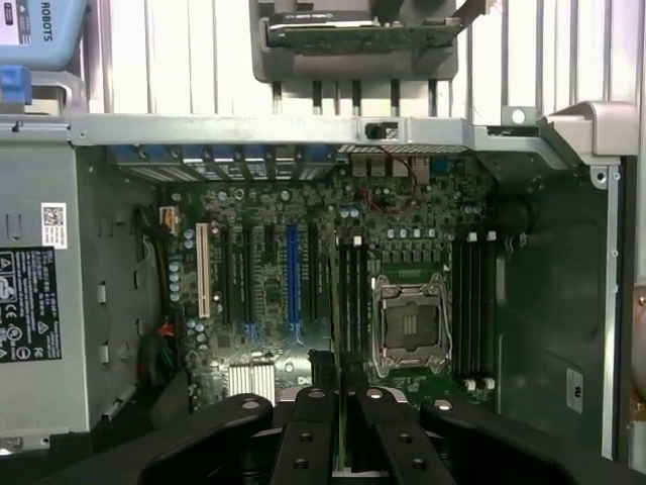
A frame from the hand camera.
Compute the depth of the empty processor socket @ (410, 322) in camera coordinates. Measure in inches.
=> 15.6
Which object lies further away from the lens, point (529, 271) or point (557, 464)?
=> point (529, 271)
Work out how far point (219, 60) is from the camera's viewpoint. Measure in inches.
=> 15.0
How far back from the lens is point (250, 19) (inches)?
=> 14.9
Quick one: depth of point (404, 207) (inches)?
=> 15.5
Can you estimate how far the empty processor socket @ (410, 322) is from point (404, 207) (inches)?
=> 4.5
What's the distance from my viewpoint to point (265, 353) (inches)?
=> 15.1
